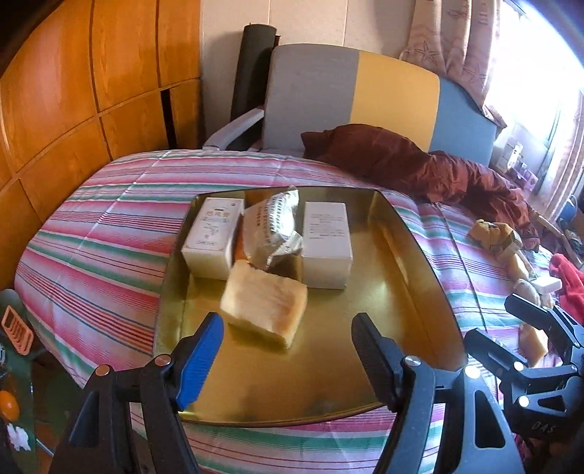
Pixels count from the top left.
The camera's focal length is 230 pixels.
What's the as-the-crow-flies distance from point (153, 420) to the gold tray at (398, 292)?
Approx. 27.5 cm
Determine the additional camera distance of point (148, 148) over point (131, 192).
Approx. 42.6 cm
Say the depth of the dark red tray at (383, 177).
Not visible
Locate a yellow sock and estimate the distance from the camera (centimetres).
Not in the image
